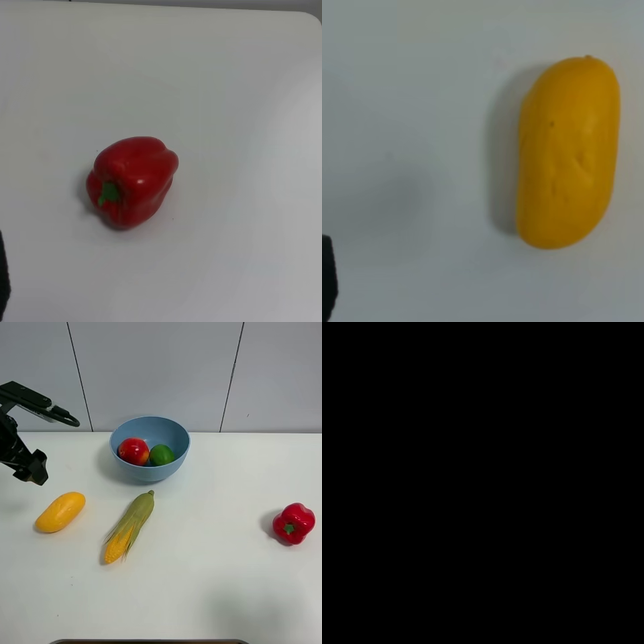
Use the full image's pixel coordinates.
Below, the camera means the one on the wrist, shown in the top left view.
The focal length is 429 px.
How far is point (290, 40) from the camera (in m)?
0.632
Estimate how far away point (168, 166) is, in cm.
40.2
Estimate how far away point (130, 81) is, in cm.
54.6
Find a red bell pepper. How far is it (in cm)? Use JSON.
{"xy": [133, 182], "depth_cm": 36.7}
